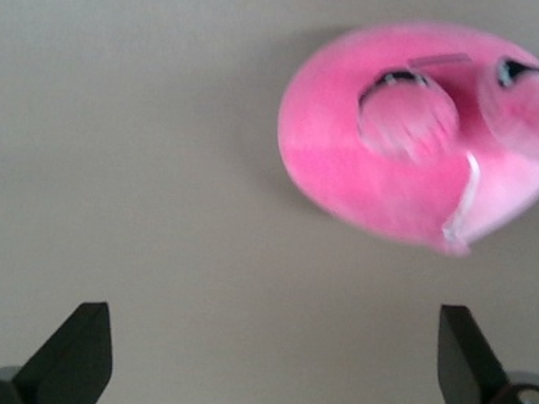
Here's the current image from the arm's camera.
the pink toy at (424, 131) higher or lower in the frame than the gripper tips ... higher
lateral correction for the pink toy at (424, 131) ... right
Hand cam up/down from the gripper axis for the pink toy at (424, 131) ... up
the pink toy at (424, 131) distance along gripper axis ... 11cm
